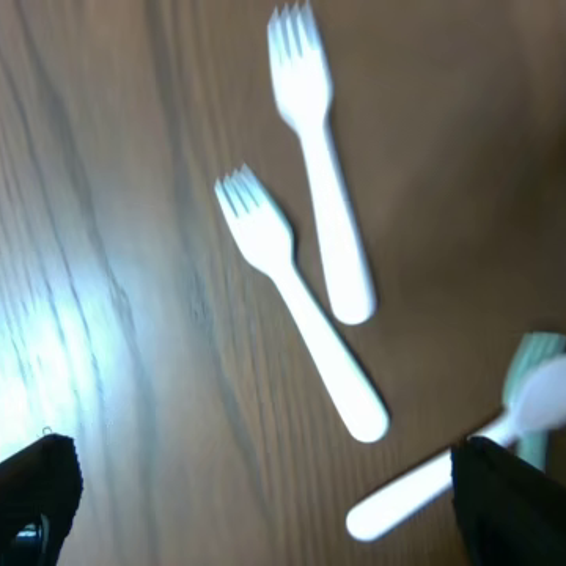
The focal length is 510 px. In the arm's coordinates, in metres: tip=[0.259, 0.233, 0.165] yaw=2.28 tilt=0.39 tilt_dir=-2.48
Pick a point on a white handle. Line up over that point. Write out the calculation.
White handle: pixel (345, 379)
Spot straight below the gripper: (250, 325)
Error right in the image ≈ 0.051 m
Error up in the image ≈ -0.029 m
Image right, in the arm's axes = (cos(yaw), sin(yaw)) = (cos(2.28), sin(2.28)) = (-0.651, 0.759)
Image up, in the arm's axes = (-sin(yaw), cos(yaw)) = (-0.759, -0.651)
Move = error right * image right + error up * image up = 0.051 * (-0.651, 0.759) + (-0.029) * (-0.759, -0.651) = (-0.011, 0.058) m
Target = tip + move = (0.259, 0.233) + (-0.011, 0.058) = (0.248, 0.291) m
Length of the move = sqrt((-0.011)^2 + 0.058^2) = 0.059 m
Lined up already (within 0.02 m)? 0.059 >= 0.02, so no
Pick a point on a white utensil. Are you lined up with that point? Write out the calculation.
White utensil: pixel (565, 385)
Spot straight below the gripper: (250, 325)
Error right in the image ≈ 0.167 m
Error up in the image ≈ -0.030 m
Image right, in the arm's axes = (cos(yaw), sin(yaw)) = (cos(2.28), sin(2.28)) = (-0.651, 0.759)
Image up, in the arm's axes = (-sin(yaw), cos(yaw)) = (-0.759, -0.651)
Move = error right * image right + error up * image up = 0.167 * (-0.651, 0.759) + (-0.030) * (-0.759, -0.651) = (-0.086, 0.146) m
Target = tip + move = (0.259, 0.233) + (-0.086, 0.146) = (0.173, 0.379) m
Length of the move = sqrt((-0.086)^2 + 0.146^2) = 0.169 m
Lined up (within 0.02 m)? 0.169 >= 0.02, so no
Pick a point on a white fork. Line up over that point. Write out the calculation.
White fork: pixel (253, 217)
Spot straight below the gripper: (250, 325)
Error right in the image ≈ 0.001 m
Error up in the image ≈ 0.057 m
Image right, in the arm's axes = (cos(yaw), sin(yaw)) = (cos(2.28), sin(2.28)) = (-0.651, 0.759)
Image up, in the arm's axes = (-sin(yaw), cos(yaw)) = (-0.759, -0.651)
Move = error right * image right + error up * image up = 0.001 * (-0.651, 0.759) + 0.057 * (-0.759, -0.651) = (-0.044, -0.036) m
Target = tip + move = (0.259, 0.233) + (-0.044, -0.036) = (0.215, 0.197) m
Length of the move = sqrt((-0.044)^2 + (-0.036)^2) = 0.057 m
Lined up already (within 0.02 m)? 0.057 >= 0.02, so no
